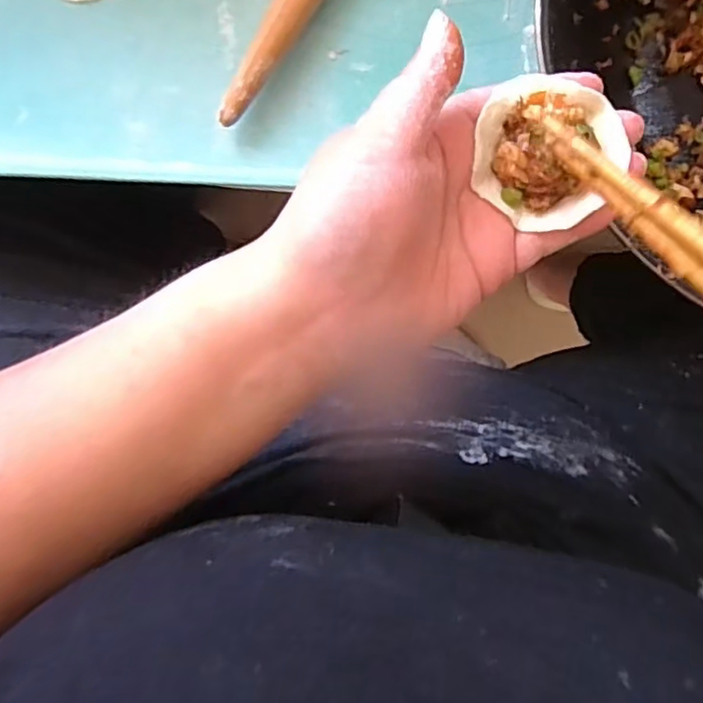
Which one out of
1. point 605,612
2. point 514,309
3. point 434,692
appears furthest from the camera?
point 514,309

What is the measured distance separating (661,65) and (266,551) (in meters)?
0.354

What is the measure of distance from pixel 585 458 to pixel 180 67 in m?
0.316

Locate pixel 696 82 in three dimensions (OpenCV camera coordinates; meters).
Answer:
(0.218, -0.169, 0.364)

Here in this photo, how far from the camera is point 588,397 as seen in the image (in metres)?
0.470

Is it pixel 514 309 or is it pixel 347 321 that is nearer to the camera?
pixel 347 321

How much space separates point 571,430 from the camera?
0.355m

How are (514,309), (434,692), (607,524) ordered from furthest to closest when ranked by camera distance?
(514,309) → (607,524) → (434,692)

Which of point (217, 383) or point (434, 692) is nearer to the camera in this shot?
point (434, 692)

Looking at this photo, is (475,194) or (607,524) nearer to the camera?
(475,194)

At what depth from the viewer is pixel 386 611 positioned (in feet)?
0.687

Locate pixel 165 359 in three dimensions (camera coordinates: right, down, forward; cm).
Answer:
(-5.5, 0.0, 22.3)

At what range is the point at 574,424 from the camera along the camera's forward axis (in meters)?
0.361

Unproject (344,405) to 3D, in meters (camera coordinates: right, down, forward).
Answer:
(0.000, 0.026, 0.357)

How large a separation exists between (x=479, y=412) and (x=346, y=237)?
0.588ft

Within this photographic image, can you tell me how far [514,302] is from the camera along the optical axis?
0.950 metres

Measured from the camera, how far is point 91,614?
0.217 metres

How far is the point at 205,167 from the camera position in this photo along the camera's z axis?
39.7 centimetres

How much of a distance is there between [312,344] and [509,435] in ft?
0.525

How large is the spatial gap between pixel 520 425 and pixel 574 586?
0.129m

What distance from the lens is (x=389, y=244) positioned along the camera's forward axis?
20.6 cm

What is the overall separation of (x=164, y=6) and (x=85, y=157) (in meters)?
0.098

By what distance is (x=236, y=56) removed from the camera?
0.383 m
